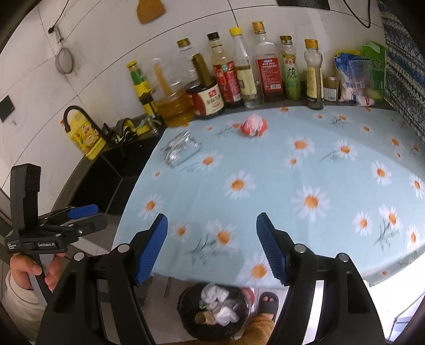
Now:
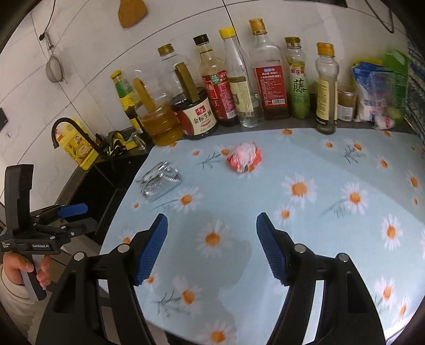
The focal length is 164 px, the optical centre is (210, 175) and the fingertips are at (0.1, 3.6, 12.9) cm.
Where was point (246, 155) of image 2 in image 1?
[256, 121]
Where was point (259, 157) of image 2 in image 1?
[265, 125]
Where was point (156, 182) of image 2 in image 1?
[180, 147]
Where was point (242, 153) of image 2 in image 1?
[253, 120]
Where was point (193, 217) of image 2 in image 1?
[217, 173]
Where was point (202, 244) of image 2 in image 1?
[229, 190]
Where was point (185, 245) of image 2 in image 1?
[213, 194]
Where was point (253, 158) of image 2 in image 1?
[261, 125]
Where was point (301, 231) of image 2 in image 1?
[307, 171]
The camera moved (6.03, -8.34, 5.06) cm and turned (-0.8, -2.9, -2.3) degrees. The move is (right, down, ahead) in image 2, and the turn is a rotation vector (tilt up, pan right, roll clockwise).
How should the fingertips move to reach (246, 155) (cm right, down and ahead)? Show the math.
Match in image 1: (256, 121)
Lens distortion: too large to triangulate
Depth ~ 28.1 cm
Right of the camera ~ 6.2 cm
Down from the camera ~ -3.6 cm
From the fingertips = (right, down, depth) - fingertips = (6.2, -3.6, 28.1) - (0.1, 3.6, 12.9) = (6.1, -7.2, 15.2) cm
Is that point where the fingertips would close? no
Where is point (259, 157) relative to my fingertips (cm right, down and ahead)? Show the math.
Match in image 1: (265, 125)
Lens distortion: too large to triangulate
Depth ~ 30.4 cm
Right of the camera ~ 9.5 cm
Down from the camera ~ -3.6 cm
From the fingertips = (right, down, depth) - fingertips = (9.5, -3.6, 30.4) - (0.1, 3.6, 12.9) = (9.4, -7.2, 17.5) cm
Is that point where the fingertips would close? no
